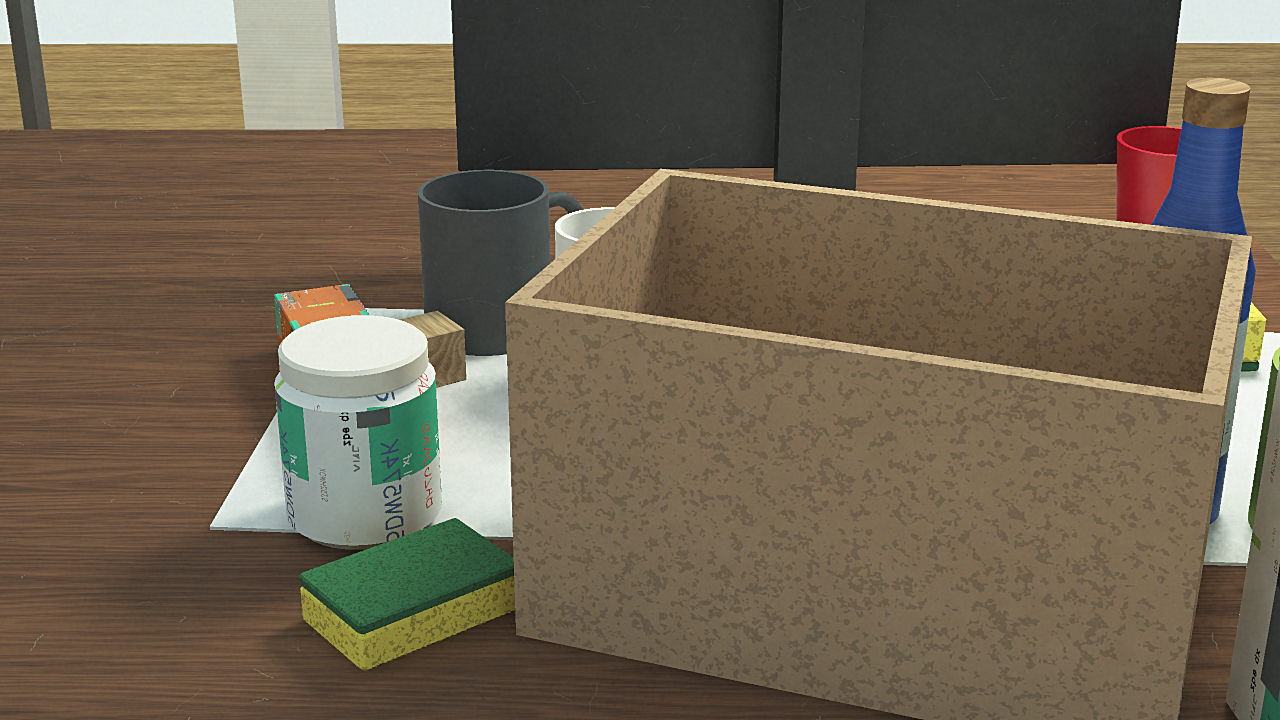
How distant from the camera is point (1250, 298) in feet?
2.953

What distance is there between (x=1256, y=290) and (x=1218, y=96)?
430mm

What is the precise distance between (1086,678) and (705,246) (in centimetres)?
31.7

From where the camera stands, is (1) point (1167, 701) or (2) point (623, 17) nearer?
(1) point (1167, 701)

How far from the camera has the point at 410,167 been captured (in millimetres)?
1507

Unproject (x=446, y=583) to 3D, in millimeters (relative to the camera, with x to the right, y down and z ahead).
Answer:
(-91, 105, 843)

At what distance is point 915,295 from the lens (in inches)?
36.10

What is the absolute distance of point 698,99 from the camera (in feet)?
4.090

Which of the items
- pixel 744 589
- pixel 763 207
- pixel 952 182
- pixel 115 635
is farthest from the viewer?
pixel 952 182

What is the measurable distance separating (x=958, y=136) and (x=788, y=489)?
22.33 inches

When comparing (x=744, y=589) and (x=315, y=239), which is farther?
(x=315, y=239)

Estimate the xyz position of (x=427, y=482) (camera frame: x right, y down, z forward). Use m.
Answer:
(-0.110, 0.063, 0.923)

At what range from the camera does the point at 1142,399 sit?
693 mm

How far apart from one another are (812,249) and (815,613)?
0.727 feet

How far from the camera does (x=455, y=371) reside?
43.45 inches

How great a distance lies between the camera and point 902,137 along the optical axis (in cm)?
126.3

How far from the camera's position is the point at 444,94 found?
195.59 inches
